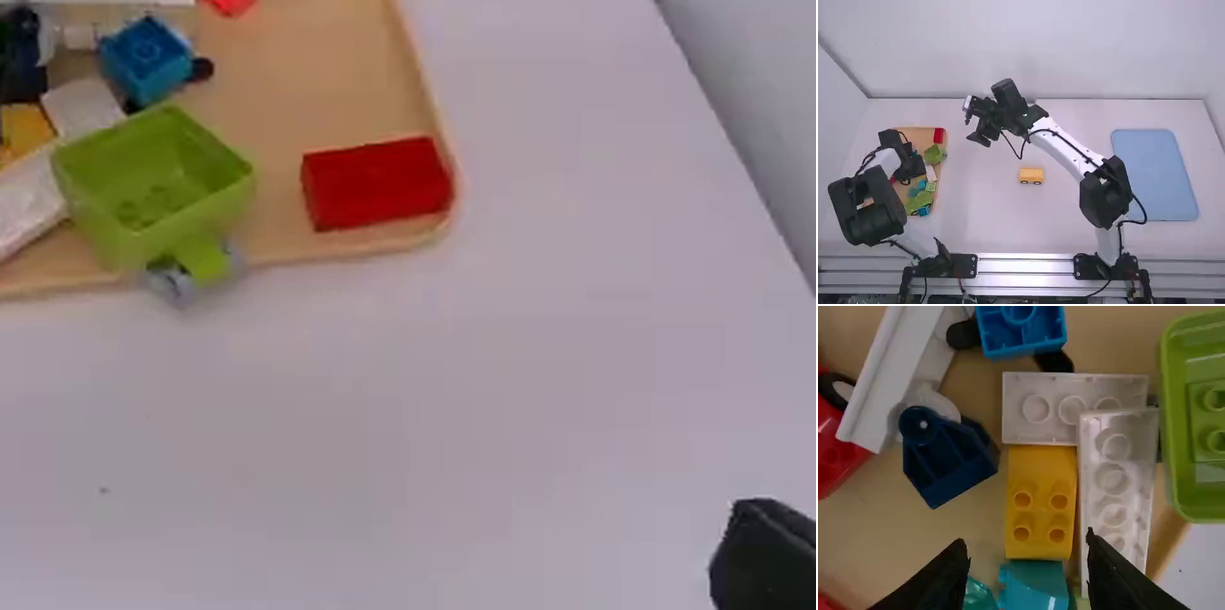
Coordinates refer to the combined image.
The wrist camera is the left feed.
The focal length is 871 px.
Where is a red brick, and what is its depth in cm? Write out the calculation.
Location: (377, 184)
Edges: (302, 194), (449, 172)
Span in the image = sqrt((449 - 302)^2 + (194 - 172)^2) = 149 px
Physical span ≈ 7.0 cm
Distance = focal length * physical span / span in the image = 871 * 7.0 / 149 = 40.9 cm
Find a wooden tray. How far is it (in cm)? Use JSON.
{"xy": [372, 3], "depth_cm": 48.8}
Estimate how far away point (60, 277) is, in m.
0.38
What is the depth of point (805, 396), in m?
0.40
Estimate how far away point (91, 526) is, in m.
0.33
